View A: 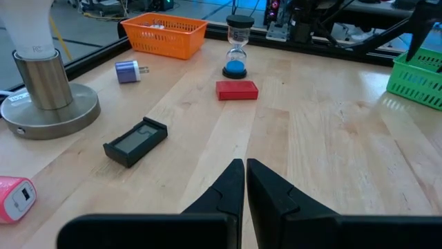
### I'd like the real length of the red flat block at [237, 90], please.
I'd guess 6.4 cm.

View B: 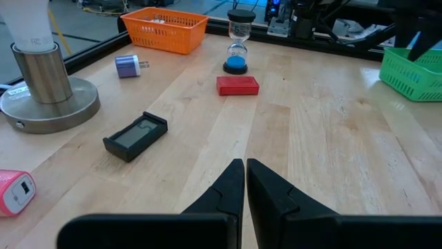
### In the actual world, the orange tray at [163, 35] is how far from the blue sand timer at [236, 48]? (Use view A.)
They're about 14.6 cm apart.

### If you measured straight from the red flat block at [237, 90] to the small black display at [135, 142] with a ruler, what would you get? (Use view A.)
roughly 17.0 cm

